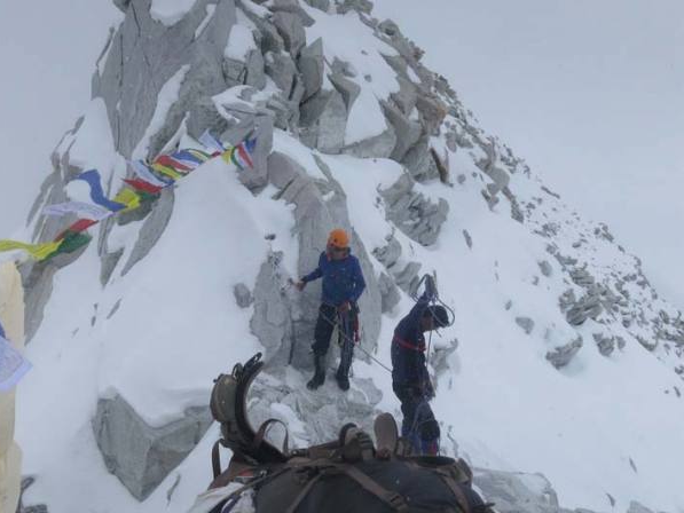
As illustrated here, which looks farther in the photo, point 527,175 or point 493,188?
point 527,175

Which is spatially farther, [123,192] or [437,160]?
[437,160]

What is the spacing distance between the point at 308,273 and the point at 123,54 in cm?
1002

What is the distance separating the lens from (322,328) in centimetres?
725

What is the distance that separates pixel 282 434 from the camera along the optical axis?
18.8 ft

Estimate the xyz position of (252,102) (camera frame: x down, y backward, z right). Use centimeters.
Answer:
(-285, -1112, -165)

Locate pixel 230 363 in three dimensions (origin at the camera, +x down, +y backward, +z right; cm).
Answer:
(126, -706, -130)

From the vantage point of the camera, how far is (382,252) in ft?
36.3

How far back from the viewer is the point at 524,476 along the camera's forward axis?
700 centimetres

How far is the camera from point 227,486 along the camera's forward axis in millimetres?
2626

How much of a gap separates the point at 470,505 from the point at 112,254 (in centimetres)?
885

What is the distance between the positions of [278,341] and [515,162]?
36611 millimetres

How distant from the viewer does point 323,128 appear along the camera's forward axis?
14.4 metres

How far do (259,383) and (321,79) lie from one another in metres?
9.51

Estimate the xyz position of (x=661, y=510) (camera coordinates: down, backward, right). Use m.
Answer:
(5.04, -11.78, 6.35)

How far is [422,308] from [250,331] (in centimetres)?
231

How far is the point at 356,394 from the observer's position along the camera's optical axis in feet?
24.9

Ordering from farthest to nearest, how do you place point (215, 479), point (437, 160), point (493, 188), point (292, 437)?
point (493, 188), point (437, 160), point (292, 437), point (215, 479)

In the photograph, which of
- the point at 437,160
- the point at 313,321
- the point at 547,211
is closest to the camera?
the point at 313,321

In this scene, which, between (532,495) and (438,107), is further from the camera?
(438,107)

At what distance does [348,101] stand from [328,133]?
1345mm

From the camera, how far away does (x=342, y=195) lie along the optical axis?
9650 mm

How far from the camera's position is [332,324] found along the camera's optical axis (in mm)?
7222
